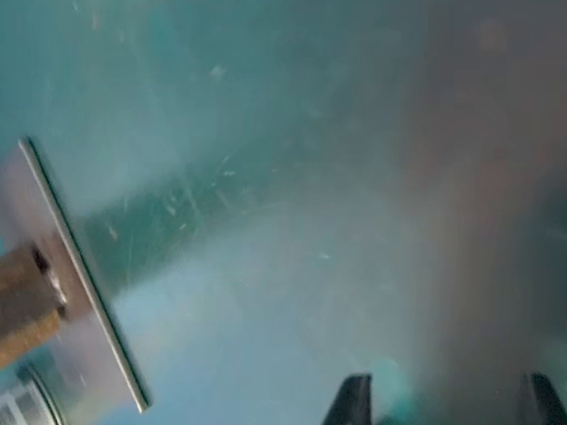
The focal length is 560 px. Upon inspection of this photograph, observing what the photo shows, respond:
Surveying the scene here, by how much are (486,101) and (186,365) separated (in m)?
0.21

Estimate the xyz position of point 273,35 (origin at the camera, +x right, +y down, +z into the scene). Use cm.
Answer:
(-0.2, -4.0, 13.3)

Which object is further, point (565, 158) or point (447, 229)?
point (447, 229)

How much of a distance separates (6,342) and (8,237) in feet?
0.32

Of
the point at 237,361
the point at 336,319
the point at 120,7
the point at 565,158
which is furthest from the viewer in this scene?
the point at 237,361

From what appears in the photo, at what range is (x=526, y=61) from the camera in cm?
8.4

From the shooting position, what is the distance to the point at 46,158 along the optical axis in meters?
0.31

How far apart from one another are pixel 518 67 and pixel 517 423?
76 millimetres

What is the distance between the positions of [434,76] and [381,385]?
0.09m

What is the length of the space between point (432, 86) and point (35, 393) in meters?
0.52

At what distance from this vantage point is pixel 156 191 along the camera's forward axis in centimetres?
22.3

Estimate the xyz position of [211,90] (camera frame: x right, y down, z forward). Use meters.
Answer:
(-0.019, -0.033, 0.165)

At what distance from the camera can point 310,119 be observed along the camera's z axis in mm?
135

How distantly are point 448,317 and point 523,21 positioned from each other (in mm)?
68

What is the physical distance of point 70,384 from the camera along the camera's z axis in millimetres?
461

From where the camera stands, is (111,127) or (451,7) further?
(111,127)

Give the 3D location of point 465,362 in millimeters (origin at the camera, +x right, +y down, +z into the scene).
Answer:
(42, 32, 128)

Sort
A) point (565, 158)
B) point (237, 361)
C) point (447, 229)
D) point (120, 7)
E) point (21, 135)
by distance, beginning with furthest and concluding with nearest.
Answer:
point (21, 135), point (237, 361), point (120, 7), point (447, 229), point (565, 158)

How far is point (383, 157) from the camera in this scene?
0.12 meters

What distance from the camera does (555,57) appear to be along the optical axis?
0.08m

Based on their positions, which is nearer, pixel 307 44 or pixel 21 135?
pixel 307 44

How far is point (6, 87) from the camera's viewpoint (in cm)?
31.5

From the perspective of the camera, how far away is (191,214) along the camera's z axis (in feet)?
0.68
